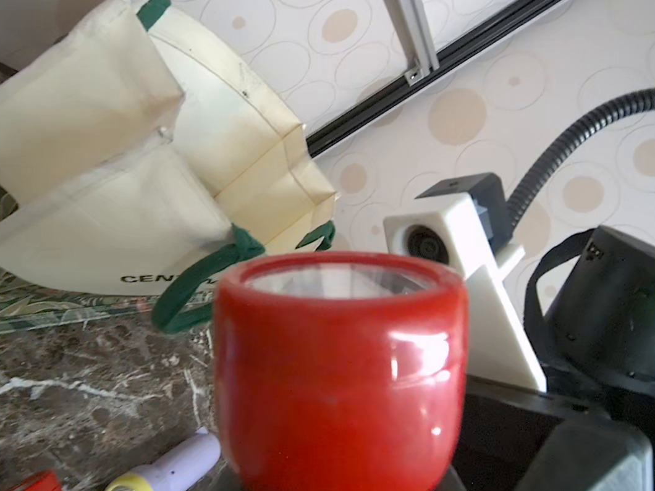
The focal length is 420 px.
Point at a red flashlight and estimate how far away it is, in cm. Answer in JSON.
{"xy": [339, 330], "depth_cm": 5.6}
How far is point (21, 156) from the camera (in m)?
0.274
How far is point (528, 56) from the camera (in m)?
0.741
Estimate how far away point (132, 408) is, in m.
0.399
